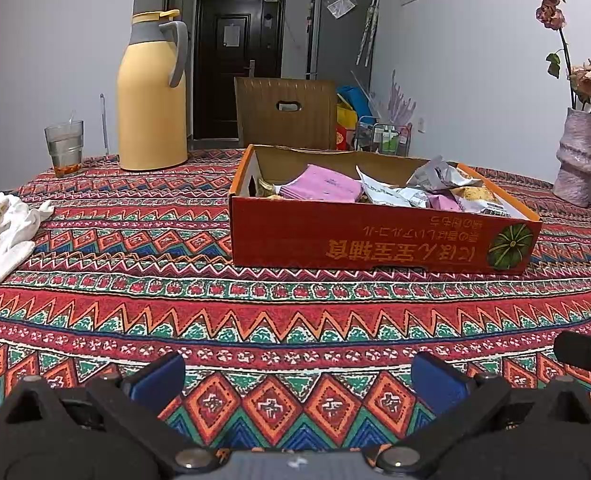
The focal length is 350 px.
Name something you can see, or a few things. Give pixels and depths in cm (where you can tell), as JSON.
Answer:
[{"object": "snack packets", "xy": [395, 194]}, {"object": "tablecloth", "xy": [257, 320], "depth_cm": 26.0}]

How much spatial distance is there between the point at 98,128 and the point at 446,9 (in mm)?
2628

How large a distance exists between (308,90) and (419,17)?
1277 millimetres

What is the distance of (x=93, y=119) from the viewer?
244.8 cm

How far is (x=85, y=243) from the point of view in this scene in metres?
0.35

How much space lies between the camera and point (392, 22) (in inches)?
90.59

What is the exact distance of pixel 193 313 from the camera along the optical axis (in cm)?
26.2

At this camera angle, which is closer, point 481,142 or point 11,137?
point 481,142

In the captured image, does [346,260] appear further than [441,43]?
No

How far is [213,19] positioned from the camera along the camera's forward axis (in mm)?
4073

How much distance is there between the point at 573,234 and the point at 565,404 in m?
0.59

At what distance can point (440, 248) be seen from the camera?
1.062 ft

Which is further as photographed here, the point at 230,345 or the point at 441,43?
the point at 441,43

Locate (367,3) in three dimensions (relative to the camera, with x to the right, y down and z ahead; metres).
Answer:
(0.629, -2.143, 2.624)

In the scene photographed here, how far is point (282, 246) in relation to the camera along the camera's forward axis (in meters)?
0.32

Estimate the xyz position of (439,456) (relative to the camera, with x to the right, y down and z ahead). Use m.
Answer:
(0.029, 0.043, 0.057)

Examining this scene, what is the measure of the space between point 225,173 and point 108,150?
99.16 inches

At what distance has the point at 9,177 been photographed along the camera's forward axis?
250.4cm
